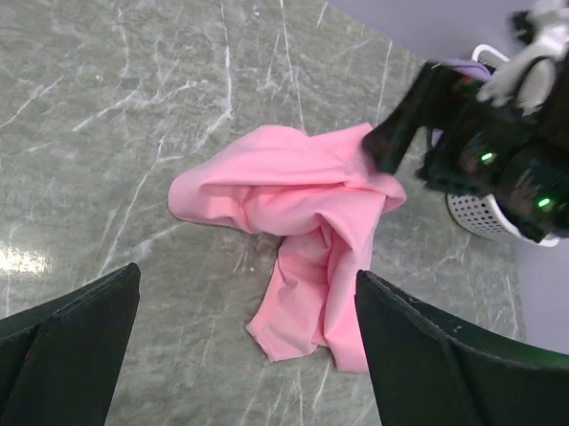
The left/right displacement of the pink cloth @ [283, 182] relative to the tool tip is 0.025m right.
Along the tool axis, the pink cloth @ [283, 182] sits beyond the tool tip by 0.193m.
